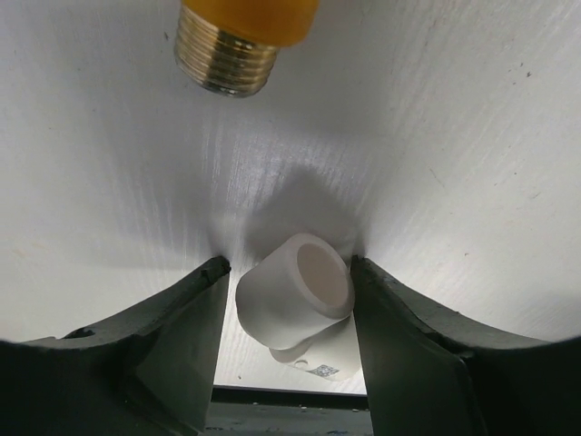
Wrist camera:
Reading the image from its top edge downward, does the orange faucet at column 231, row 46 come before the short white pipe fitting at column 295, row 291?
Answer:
Yes.
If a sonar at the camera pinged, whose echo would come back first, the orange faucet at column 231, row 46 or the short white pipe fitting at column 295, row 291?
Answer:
The orange faucet.
